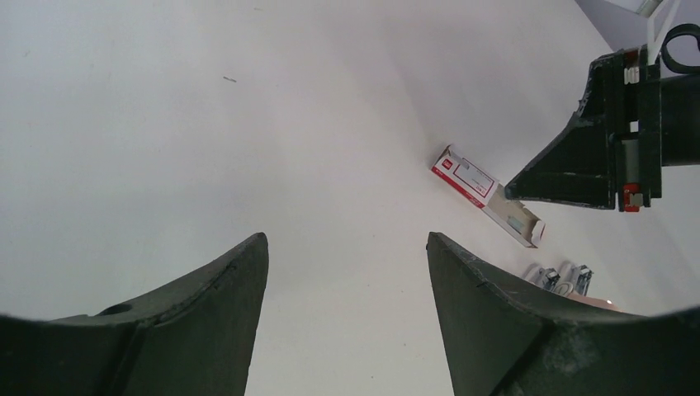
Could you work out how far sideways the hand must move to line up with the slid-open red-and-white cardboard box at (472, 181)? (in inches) 5 in to the right
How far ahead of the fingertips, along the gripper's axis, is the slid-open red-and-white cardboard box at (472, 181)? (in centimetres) 17 cm
